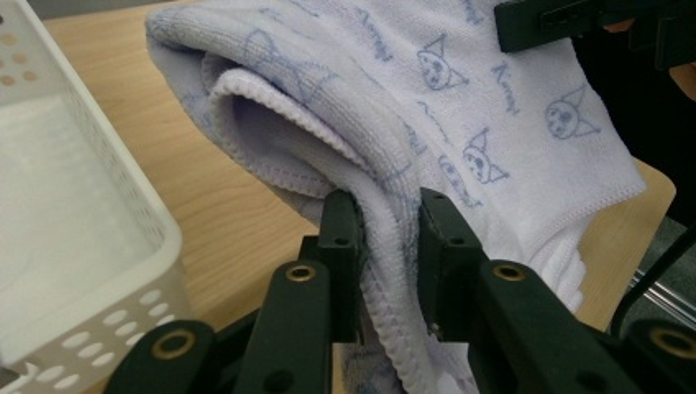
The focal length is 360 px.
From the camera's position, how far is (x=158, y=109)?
1.083 feet

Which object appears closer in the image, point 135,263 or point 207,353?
point 207,353

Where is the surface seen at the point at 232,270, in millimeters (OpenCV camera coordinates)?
(-76, 48, 234)

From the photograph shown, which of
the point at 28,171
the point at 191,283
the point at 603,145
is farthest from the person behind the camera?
the point at 28,171

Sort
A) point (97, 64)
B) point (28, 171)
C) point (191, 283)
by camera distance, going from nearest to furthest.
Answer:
point (191, 283)
point (28, 171)
point (97, 64)

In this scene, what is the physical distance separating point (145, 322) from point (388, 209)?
147 mm

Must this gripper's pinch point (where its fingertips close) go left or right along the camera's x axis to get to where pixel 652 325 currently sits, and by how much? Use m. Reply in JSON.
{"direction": "right", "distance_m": 0.040}

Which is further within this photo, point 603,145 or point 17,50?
point 17,50

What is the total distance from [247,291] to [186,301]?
44 millimetres

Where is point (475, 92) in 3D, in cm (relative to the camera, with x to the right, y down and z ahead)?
(6.2, -5.1, 17.5)

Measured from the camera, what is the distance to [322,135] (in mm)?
89

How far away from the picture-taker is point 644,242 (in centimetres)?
31.0

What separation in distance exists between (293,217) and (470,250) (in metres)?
0.21

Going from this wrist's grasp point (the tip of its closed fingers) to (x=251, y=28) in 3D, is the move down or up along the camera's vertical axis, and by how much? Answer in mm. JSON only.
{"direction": "up", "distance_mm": 50}

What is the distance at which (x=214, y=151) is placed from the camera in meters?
0.30

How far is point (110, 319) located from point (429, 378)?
5.34 inches

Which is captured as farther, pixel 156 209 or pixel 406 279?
pixel 156 209

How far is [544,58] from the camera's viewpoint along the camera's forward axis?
0.19 metres

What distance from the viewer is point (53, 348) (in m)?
0.14

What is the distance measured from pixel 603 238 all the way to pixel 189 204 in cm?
34.2

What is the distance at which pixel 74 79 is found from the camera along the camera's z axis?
211mm

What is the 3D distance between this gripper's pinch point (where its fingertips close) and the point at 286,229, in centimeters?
15.9

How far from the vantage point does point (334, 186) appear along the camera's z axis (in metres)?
0.11

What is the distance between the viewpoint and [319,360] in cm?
5.0

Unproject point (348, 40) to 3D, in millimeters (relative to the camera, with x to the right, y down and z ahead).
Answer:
(0, -63, 142)

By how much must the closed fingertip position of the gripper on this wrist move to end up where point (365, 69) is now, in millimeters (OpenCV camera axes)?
(-3, -57, 26)

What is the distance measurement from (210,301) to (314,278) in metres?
0.17
